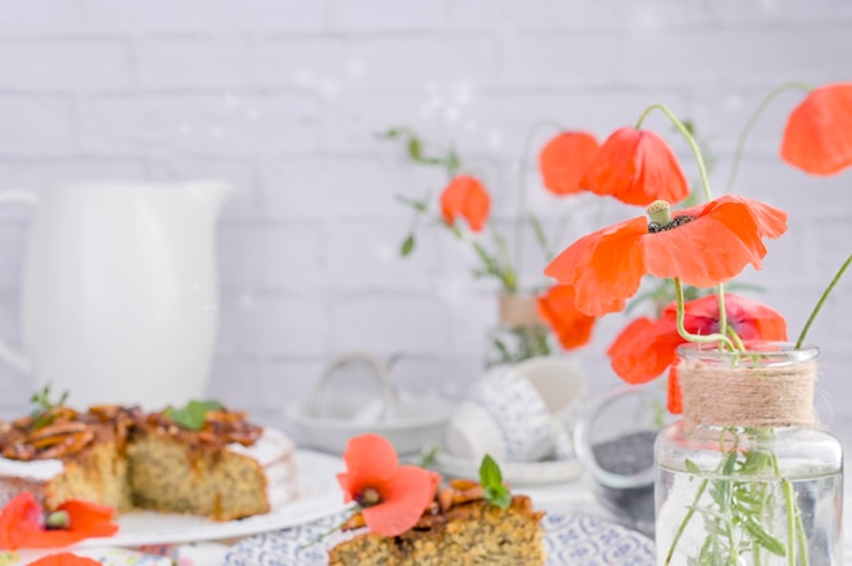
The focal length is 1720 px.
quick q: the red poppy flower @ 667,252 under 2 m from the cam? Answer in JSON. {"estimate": true}
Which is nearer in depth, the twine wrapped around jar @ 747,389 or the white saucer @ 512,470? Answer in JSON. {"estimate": "twine wrapped around jar"}
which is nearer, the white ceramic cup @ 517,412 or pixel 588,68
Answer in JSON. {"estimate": "white ceramic cup @ 517,412"}
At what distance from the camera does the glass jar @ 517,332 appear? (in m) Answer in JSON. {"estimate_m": 1.43}
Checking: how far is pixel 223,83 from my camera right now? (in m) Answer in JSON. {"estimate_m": 1.57}
